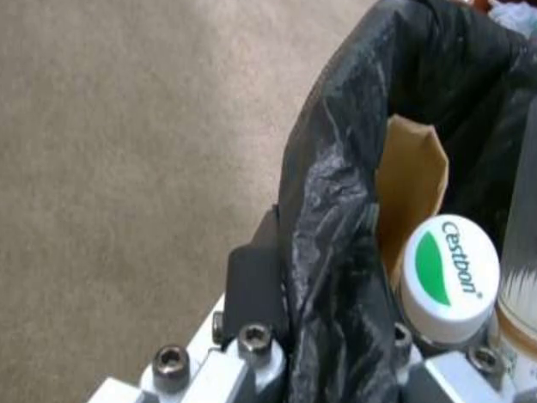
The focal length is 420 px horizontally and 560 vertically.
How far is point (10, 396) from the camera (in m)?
0.419
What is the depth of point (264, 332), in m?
0.093
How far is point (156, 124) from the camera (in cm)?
71.0
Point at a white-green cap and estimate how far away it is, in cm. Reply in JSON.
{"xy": [448, 276], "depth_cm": 12.8}
